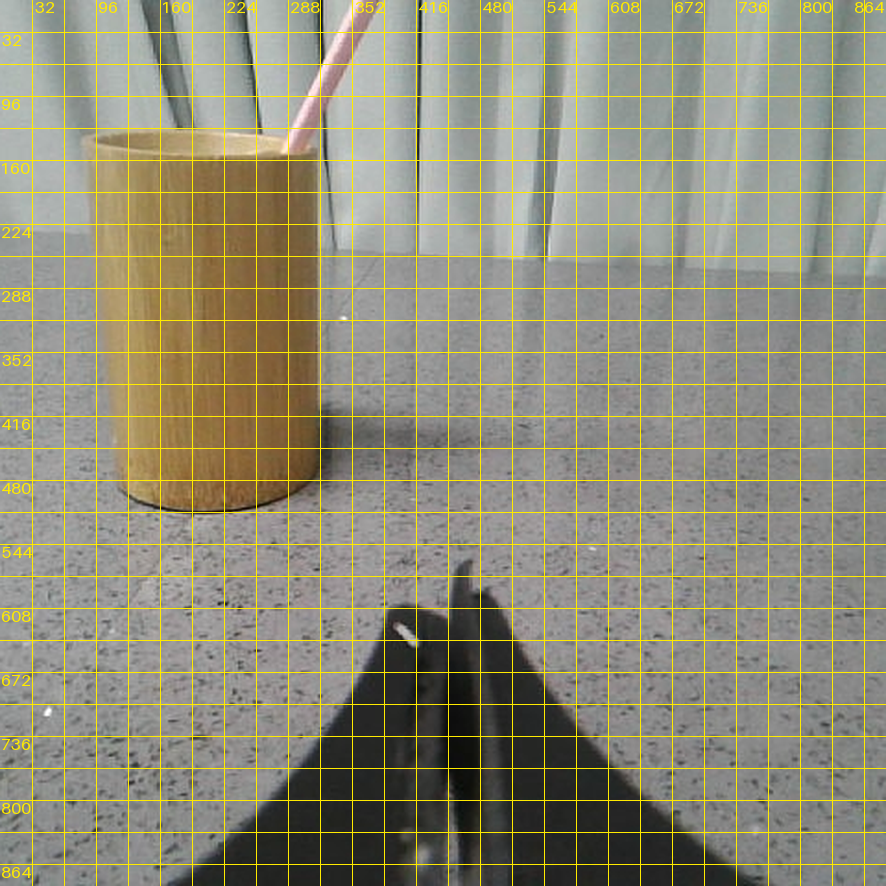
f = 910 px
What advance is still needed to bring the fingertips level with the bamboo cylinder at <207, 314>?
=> About 0.208m.
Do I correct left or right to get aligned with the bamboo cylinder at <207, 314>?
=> Left.
